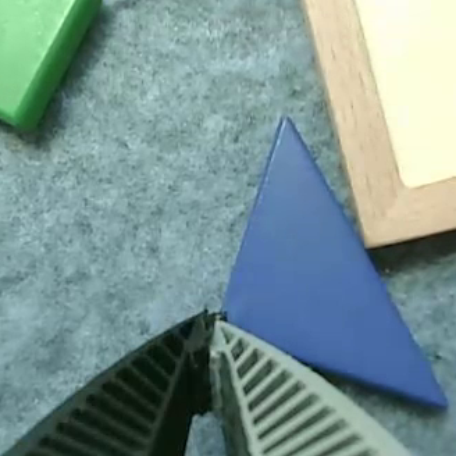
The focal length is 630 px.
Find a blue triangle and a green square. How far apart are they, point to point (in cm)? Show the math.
Blue triangle: at (306, 291), depth ≈ 12.5 cm
Green square: at (0, 22), depth ≈ 13.6 cm
Gap across the image ≈ 8.6 cm
Depth gap = 13.6 - 12.5 = 1.1 cm
Total distance = sqrt(gap across the image^2 + depth gap^2) = sqrt(8.6^2 + 1.1^2) = 8.7 cm
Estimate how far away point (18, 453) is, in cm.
9.0
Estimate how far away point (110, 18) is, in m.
0.14
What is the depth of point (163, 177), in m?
0.14
